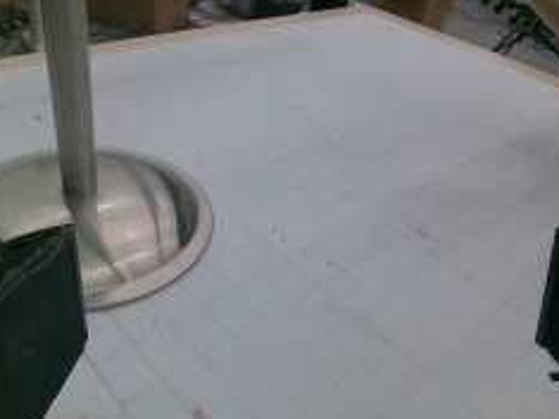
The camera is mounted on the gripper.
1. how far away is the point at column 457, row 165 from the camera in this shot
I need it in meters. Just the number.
0.415
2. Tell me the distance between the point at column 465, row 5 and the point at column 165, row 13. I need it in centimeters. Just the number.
218.9
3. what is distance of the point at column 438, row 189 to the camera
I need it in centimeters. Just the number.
38.1
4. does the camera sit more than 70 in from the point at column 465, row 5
Yes.
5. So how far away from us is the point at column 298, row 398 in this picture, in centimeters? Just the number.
22.0
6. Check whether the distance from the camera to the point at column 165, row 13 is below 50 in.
No.
